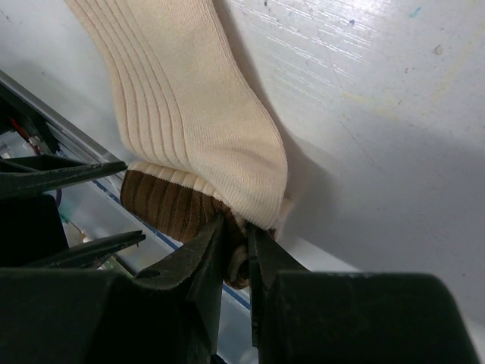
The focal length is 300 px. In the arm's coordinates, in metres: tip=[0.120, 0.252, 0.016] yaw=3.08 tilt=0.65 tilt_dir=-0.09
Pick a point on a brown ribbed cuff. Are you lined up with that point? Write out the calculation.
Brown ribbed cuff: pixel (177, 210)
Spot straight below the gripper: (251, 202)
Offset right in the picture ≈ -0.024 m
Offset up in the picture ≈ 0.005 m, ignoring height (the point only appears below the landing spot because of the viewpoint)
Picture right, in the arm's axes = (cos(yaw), sin(yaw)) = (cos(3.08), sin(3.08)) = (-0.998, 0.062)
Picture up, in the arm's axes = (-sin(yaw), cos(yaw)) = (-0.062, -0.998)
Move = offset right × picture right + offset up × picture up = -0.024 × (-0.998, 0.062) + 0.005 × (-0.062, -0.998) = (0.024, -0.006) m
Goal = tip + move = (0.120, 0.252) + (0.024, -0.006) = (0.144, 0.246) m
Length of the move = √(0.024² + (-0.006)²) = 0.025 m
Lined up (within 0.02 m)? 0.025 ≥ 0.02, so no
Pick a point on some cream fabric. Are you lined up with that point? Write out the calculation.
Cream fabric: pixel (191, 117)
Spot straight below the gripper: (251, 202)
Offset right in the picture ≈ -0.024 m
Offset up in the picture ≈ 0.050 m
Picture right, in the arm's axes = (cos(yaw), sin(yaw)) = (cos(3.08), sin(3.08)) = (-0.998, 0.062)
Picture up, in the arm's axes = (-sin(yaw), cos(yaw)) = (-0.062, -0.998)
Move = offset right × picture right + offset up × picture up = -0.024 × (-0.998, 0.062) + 0.050 × (-0.062, -0.998) = (0.021, -0.051) m
Goal = tip + move = (0.120, 0.252) + (0.021, -0.051) = (0.141, 0.201) m
Length of the move = √(0.021² + (-0.051)²) = 0.055 m
Lined up (within 0.02 m)? 0.055 ≥ 0.02, so no
